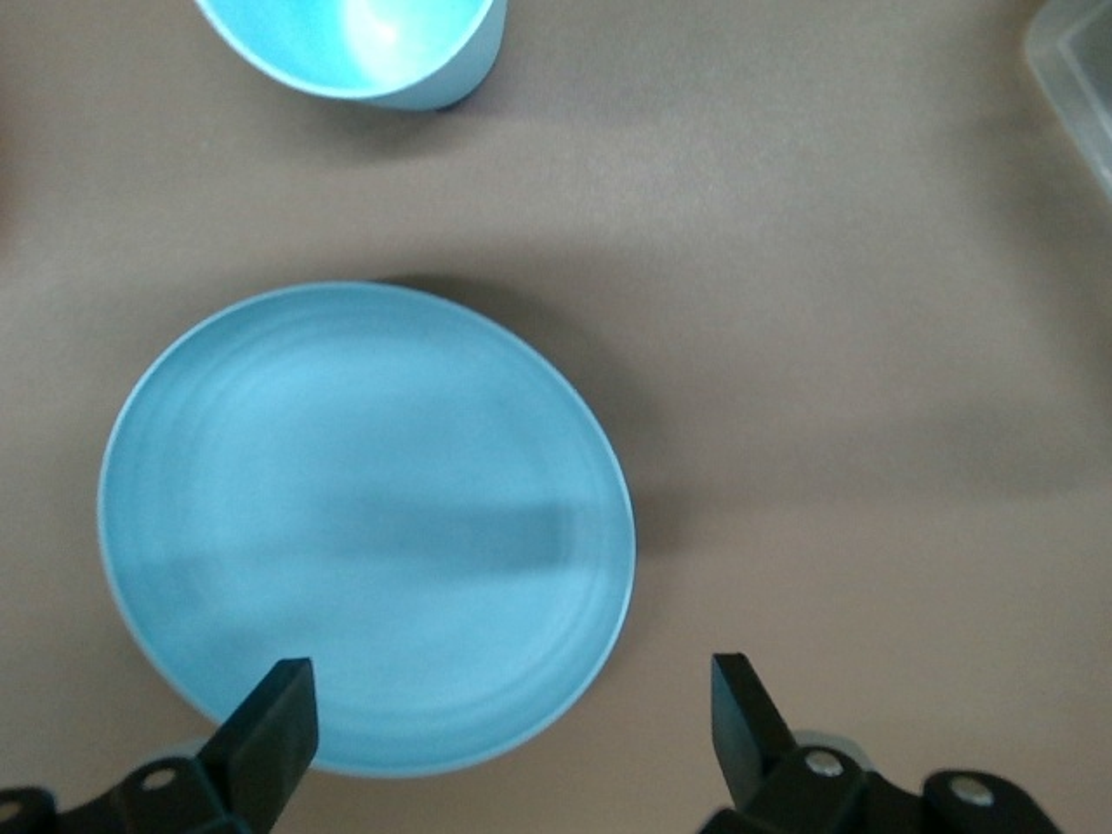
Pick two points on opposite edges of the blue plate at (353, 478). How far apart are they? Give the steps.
Physical span ~ 20.3 cm
Edges: (120, 417), (616, 636)
Apparent span = sqrt((616 - 120)**2 + (636 - 417)**2) = 542 px
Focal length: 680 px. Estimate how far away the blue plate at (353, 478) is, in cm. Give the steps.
Depth = focal length * physical span / apparent span = 680 * 20.3 / 542 = 25.5 cm
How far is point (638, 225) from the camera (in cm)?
24.0
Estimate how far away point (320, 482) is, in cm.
26.5
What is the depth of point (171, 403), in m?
0.25
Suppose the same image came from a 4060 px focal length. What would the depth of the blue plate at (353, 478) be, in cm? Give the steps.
Depth = focal length * physical span / apparent span = 4060 * 20.3 / 542 = 152.1 cm
